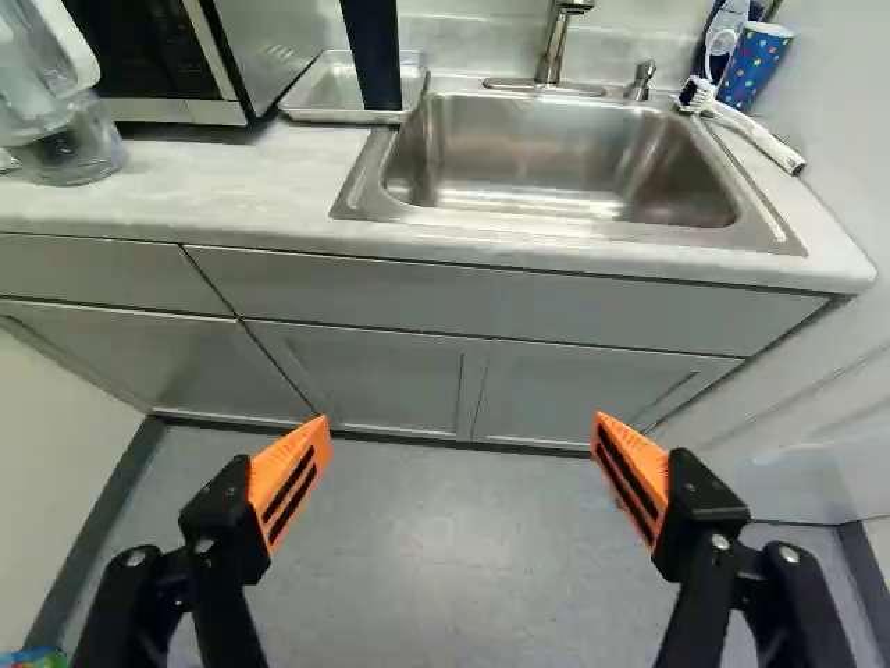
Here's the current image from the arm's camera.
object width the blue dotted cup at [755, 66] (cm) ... 7.9
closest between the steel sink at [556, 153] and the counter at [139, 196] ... counter
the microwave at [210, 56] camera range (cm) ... 41.9
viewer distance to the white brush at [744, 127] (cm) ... 59.3
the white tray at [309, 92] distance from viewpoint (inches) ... 23.7
